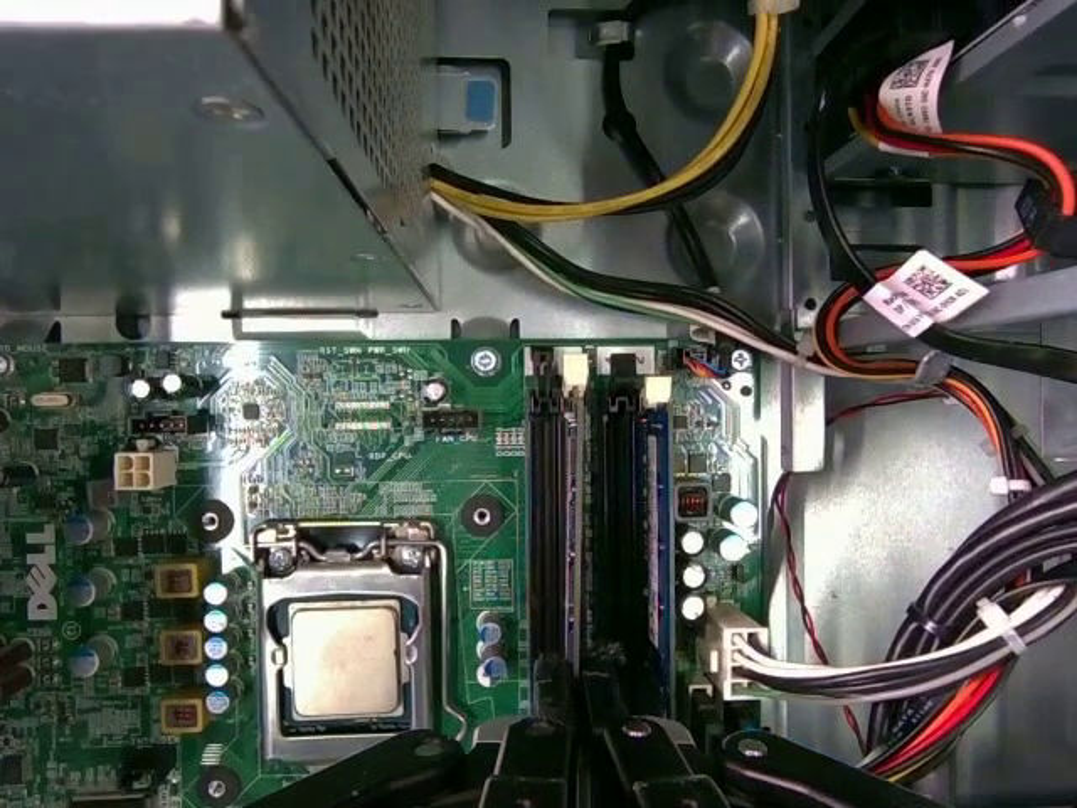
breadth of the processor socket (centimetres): 3.0
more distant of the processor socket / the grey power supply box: processor socket
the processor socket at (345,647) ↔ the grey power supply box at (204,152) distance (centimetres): 14.7
